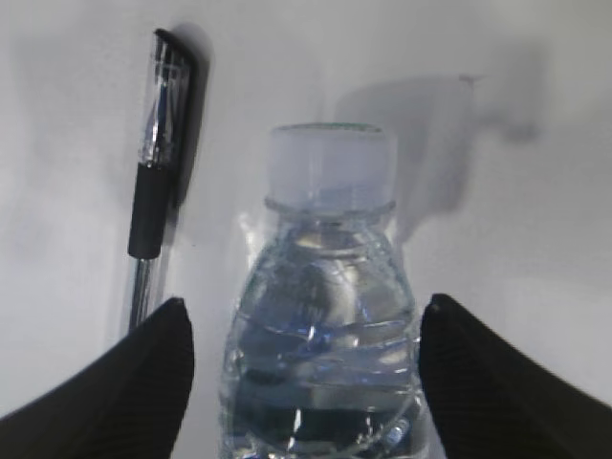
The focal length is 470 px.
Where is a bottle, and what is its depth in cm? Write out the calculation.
Position in the image: (319, 380)
Opposite edges: (244, 291), (409, 291)
Apparent size = 409 - 244 = 165 px
Physical size ≈ 5.5 cm
Distance from the camera = focal length × physical size / apparent size = 470 × 5.5 / 165 = 15.7 cm
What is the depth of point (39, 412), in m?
0.072
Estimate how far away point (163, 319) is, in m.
0.103
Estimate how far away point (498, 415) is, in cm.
7.6
